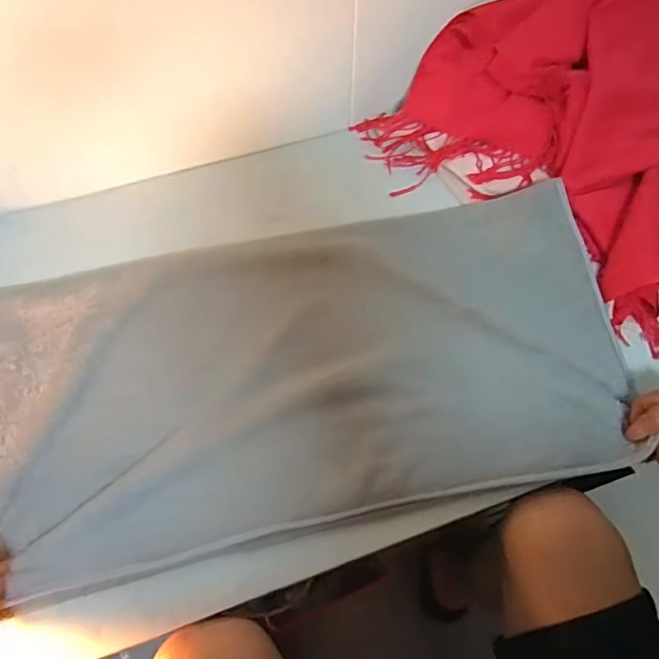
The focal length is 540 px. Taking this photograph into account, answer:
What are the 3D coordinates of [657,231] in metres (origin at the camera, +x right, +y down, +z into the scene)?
(0.343, -0.102, 0.552)

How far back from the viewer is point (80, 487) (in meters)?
0.481

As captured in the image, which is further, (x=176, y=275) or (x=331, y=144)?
(x=331, y=144)

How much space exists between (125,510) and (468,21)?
63.0cm

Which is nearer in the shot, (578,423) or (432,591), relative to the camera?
(578,423)

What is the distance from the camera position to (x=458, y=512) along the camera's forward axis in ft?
1.587

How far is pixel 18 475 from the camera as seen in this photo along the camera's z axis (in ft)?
1.602

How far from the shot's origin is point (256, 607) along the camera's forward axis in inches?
26.89

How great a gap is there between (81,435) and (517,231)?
487mm

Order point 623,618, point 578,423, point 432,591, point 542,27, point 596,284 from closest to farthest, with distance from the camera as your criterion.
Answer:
point 623,618
point 578,423
point 596,284
point 542,27
point 432,591

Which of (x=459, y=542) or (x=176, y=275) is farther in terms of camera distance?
(x=459, y=542)

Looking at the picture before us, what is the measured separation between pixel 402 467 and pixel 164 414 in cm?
23.5

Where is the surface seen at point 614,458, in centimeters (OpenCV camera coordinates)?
(25.9, 11.8, 48.0)

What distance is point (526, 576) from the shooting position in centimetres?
45.9

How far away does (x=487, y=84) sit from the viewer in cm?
62.8

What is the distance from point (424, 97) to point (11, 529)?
0.623 m

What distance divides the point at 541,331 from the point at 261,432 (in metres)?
0.302

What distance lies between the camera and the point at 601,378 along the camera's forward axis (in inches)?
20.96

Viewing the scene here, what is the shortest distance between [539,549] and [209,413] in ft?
1.079

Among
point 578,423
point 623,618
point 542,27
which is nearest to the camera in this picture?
point 623,618

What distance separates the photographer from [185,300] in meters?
0.561

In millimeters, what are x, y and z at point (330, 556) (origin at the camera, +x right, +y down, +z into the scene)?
(1, 205, 481)

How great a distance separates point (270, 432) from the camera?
0.524 meters
